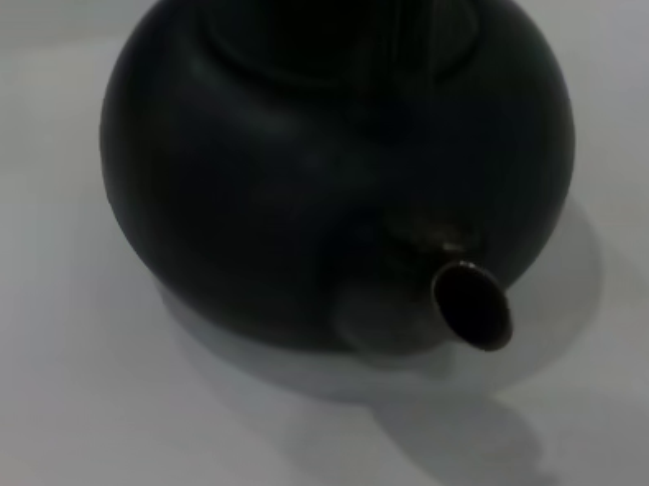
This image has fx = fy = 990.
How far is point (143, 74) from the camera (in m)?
0.274
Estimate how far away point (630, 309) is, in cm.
30.3
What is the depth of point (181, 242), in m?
0.261
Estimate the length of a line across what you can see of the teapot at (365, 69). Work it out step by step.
Real span: about 12.3 cm
Opposite edges: (114, 69), (559, 69)
Apparent span = 559 - 114 = 445 px
